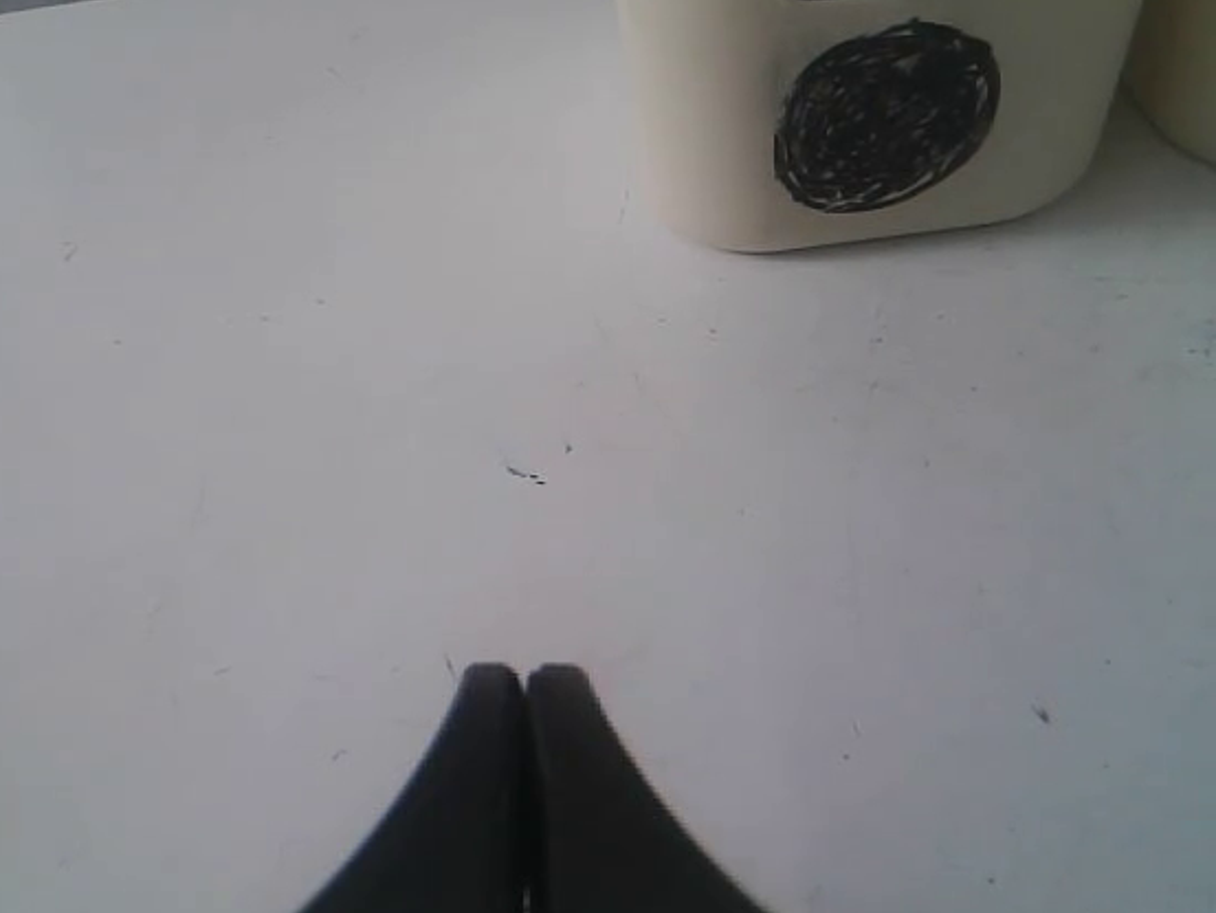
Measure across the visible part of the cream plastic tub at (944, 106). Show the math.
Actual size: about 14.4 cm
Edges: (640, 113), (1104, 113)
Size in the image = 1104 - 640 = 464 px
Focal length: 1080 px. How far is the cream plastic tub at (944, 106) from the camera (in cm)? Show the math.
Depth = focal length * actual size / size in the image = 1080 * 14.4 / 464 = 33.5 cm
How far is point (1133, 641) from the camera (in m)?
0.252
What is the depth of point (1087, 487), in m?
0.286
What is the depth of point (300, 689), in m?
0.276
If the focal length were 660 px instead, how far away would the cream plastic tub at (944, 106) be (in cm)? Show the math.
Depth = focal length * actual size / size in the image = 660 * 14.4 / 464 = 20.5 cm
